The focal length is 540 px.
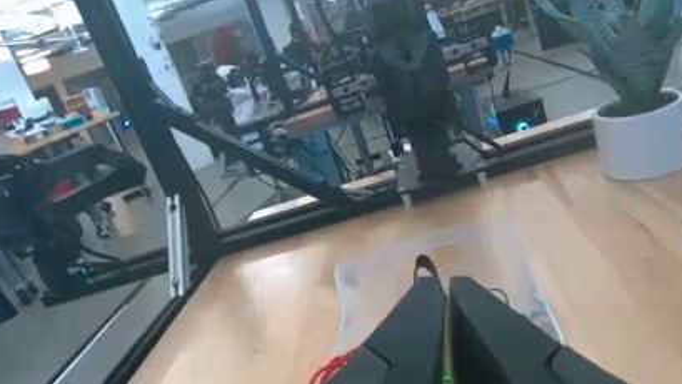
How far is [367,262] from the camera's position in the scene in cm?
62.2

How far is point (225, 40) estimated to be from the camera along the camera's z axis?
3.531 metres

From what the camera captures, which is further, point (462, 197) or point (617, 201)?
point (462, 197)

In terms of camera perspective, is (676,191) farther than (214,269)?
No

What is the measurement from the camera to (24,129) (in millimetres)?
4015

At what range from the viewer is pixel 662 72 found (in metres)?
0.565

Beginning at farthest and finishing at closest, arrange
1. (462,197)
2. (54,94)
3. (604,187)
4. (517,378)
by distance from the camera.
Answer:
(54,94)
(462,197)
(604,187)
(517,378)

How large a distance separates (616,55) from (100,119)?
4.185 m

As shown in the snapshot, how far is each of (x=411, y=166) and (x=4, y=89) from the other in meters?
4.018

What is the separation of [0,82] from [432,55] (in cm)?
418.3

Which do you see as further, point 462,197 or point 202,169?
point 202,169

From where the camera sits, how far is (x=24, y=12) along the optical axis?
13.005ft

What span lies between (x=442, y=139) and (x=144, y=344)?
44.5 centimetres

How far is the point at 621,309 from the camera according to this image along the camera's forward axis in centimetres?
37.6

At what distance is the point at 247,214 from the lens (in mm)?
917

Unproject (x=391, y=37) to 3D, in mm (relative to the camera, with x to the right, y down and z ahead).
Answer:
(55, -166, 593)

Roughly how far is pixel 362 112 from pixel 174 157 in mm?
322

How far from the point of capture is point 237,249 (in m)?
0.826

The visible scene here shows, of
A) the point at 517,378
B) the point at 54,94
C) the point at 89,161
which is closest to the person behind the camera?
the point at 517,378

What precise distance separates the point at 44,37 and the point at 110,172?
3.588m

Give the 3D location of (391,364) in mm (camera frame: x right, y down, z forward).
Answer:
(6, 22, 67)

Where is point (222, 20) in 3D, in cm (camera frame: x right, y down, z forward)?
(-72.3, -105.8, 351.5)

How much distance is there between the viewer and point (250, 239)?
820 millimetres
